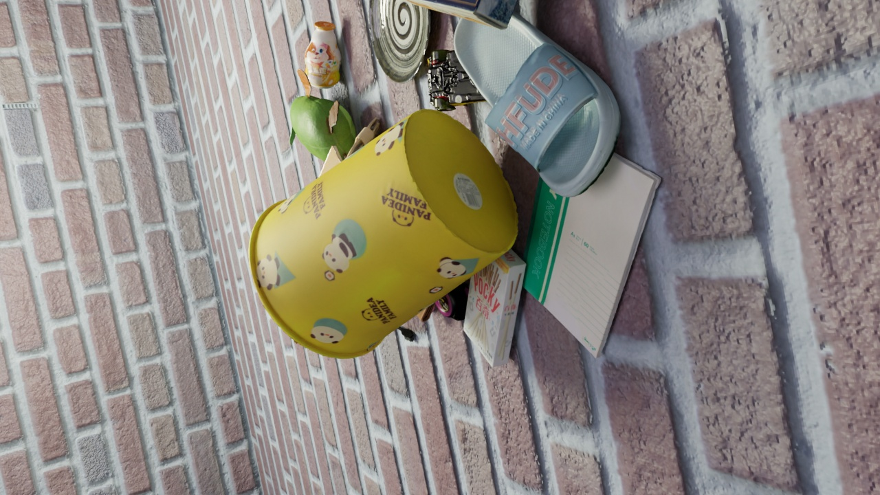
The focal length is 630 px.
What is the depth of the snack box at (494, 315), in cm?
80.5
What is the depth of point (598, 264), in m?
0.656
